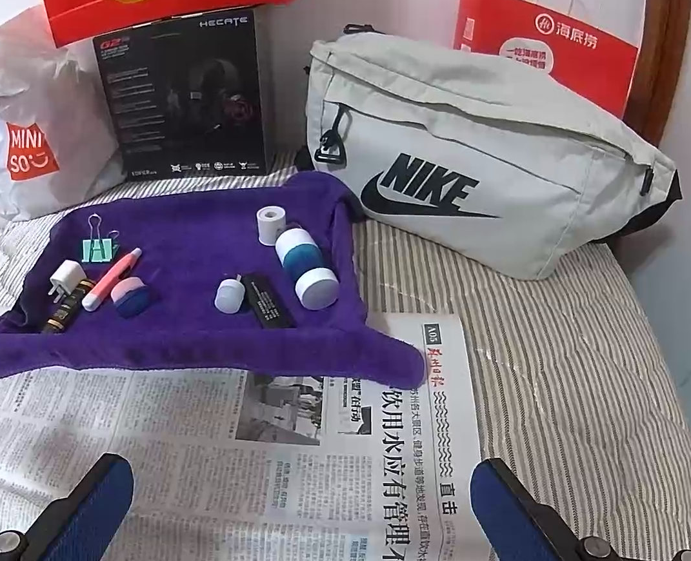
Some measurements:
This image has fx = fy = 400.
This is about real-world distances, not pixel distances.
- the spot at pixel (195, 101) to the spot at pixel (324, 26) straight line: 7.8 inches.
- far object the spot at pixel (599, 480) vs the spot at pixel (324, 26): The spot at pixel (324, 26).
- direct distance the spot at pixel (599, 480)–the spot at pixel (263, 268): 14.0 inches.
